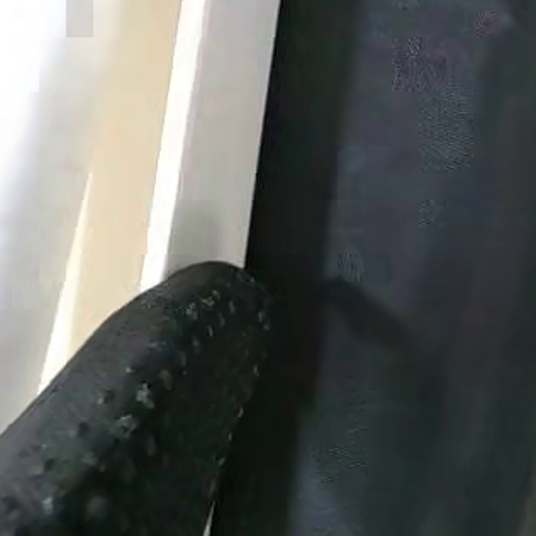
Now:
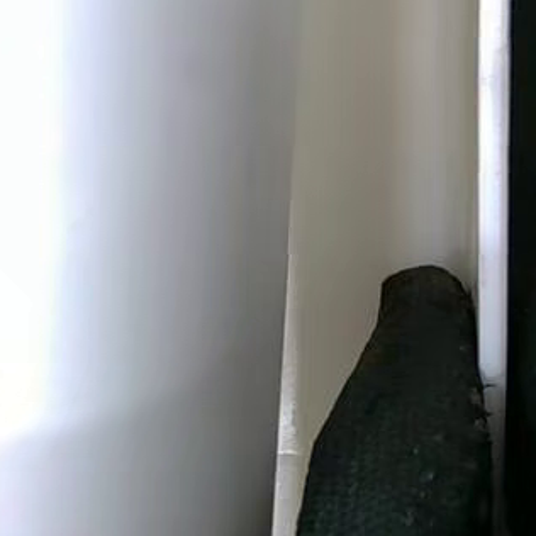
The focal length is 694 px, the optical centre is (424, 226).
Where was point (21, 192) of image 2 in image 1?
out of view
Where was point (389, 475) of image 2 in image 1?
on the gripper
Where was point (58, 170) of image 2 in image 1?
out of view
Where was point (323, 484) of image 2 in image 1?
on the gripper
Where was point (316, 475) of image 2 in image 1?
on the gripper
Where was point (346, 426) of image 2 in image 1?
on the gripper
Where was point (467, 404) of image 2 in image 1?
on the gripper
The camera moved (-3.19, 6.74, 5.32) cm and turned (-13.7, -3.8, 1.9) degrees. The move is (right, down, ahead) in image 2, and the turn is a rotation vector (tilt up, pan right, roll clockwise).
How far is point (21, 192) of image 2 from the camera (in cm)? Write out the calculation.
Same point in image 1: out of view, so can't triangulate
Estimated depth ~ 6.1 cm
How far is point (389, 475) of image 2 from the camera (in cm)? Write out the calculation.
Same point in image 1: it moves with the camera, so can't triangulate
Estimated depth ~ 5.8 cm
